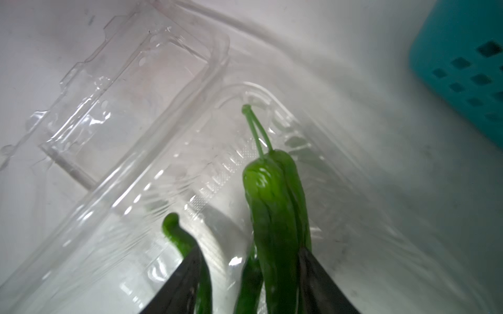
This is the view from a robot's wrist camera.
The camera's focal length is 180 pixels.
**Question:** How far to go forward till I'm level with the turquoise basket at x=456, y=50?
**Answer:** 3.0 cm

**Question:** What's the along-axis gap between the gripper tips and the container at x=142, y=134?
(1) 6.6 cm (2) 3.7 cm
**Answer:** 1

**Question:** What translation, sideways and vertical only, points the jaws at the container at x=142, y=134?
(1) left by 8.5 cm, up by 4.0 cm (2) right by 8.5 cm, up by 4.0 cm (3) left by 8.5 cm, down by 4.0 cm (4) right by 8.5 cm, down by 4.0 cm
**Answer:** 1

